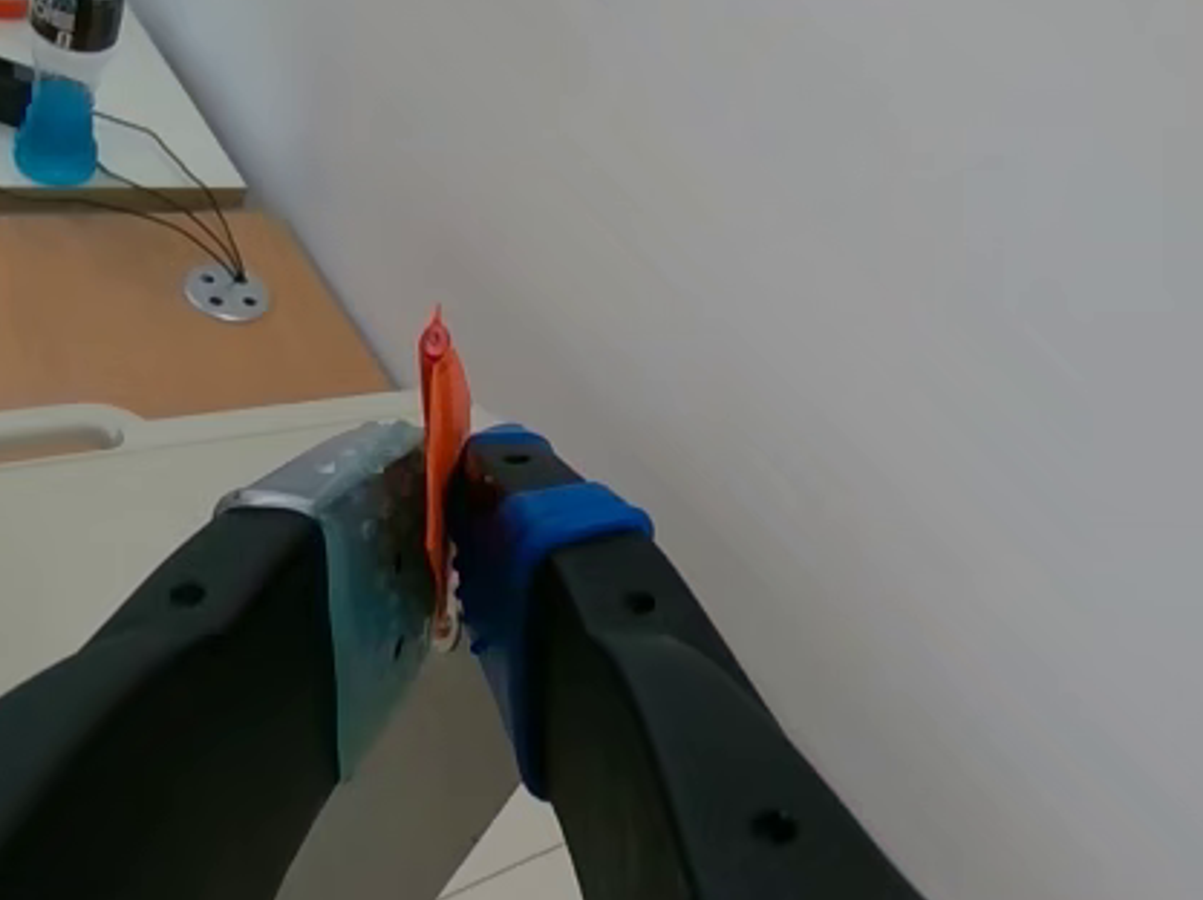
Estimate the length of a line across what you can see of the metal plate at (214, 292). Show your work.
Real size ≈ 7.0 cm
Edge pixels: (186, 292), (266, 292)
Size in pixels = 266 - 186 = 80 px
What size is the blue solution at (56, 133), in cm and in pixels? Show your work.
Real size ≈ 9.1 cm
Edge pixels: (56, 76), (56, 183)
Size in pixels = 183 - 76 = 107 px
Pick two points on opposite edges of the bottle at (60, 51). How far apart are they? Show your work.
Real size ≈ 6.1 cm
Edge pixels: (31, 48), (106, 56)
Size in pixels = sqrt((106 - 31)^2 + (56 - 48)^2) = 75 px
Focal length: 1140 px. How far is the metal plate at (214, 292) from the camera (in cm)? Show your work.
Distance = focal length * real size / size in pixels = 1140 * 7.0 / 80 = 99.8 cm
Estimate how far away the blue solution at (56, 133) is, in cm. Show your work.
Distance = focal length * real size / size in pixels = 1140 * 9.1 / 107 = 97.0 cm
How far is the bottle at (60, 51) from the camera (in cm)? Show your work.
Distance = focal length * real size / size in pixels = 1140 * 6.1 / 75 = 92.7 cm
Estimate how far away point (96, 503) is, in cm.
50.9
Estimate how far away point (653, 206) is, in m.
0.73
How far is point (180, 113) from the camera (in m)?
1.15
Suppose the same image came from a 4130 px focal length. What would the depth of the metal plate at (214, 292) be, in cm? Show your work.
Distance = focal length * real size / size in pixels = 4130 * 7.0 / 80 = 361.4 cm
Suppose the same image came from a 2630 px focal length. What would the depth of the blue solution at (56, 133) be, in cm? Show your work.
Distance = focal length * real size / size in pixels = 2630 * 9.1 / 107 = 223.7 cm
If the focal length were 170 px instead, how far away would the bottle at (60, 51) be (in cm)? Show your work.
Distance = focal length * real size / size in pixels = 170 * 6.1 / 75 = 13.8 cm
